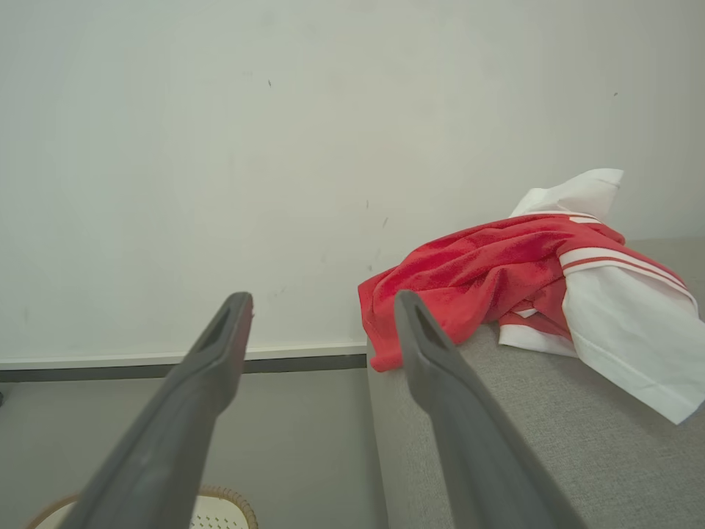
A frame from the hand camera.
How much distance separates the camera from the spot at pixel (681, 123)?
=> 0.615 meters
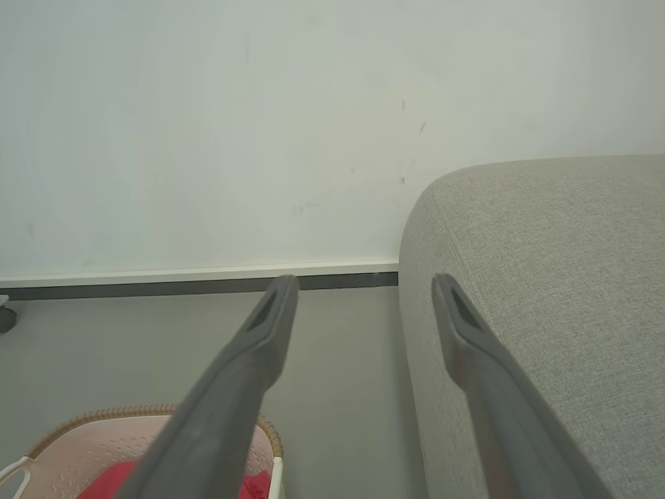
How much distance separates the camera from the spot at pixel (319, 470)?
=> 0.466 meters
